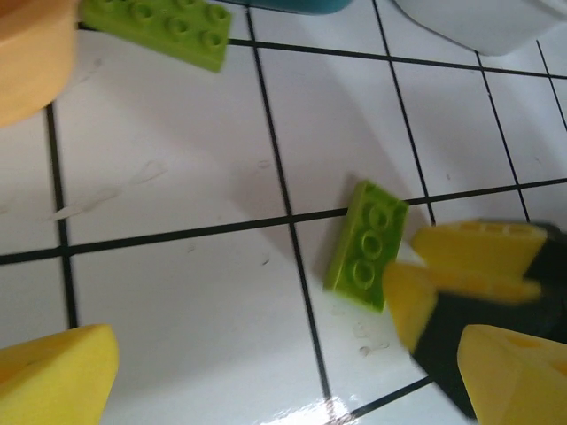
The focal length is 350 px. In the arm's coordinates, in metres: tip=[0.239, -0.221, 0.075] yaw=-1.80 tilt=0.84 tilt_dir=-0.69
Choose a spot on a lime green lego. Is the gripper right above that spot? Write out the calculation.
Lime green lego: at (370, 236)
Where the gripper would land: (217, 329)
Gap right in the picture ≈ 0.076 m
Gap up in the picture ≈ 0.045 m
Picture right, in the arm's axes = (cos(yaw), sin(yaw)) = (cos(-1.80), sin(-1.80)) = (-0.227, -0.974)
Picture up, in the arm's axes = (-sin(yaw), cos(yaw)) = (0.974, -0.227)
Move = gap right × picture right + gap up × picture up = 0.076 × (-0.227, -0.974) + 0.045 × (0.974, -0.227) = (0.027, -0.084) m
Target = tip + move = (0.239, -0.221) + (0.027, -0.084) = (0.266, -0.305) m
Distance to move = √(0.027² + (-0.084)²) = 0.088 m
Lined up (within 0.02 m)? 0.088 ≥ 0.02, so no
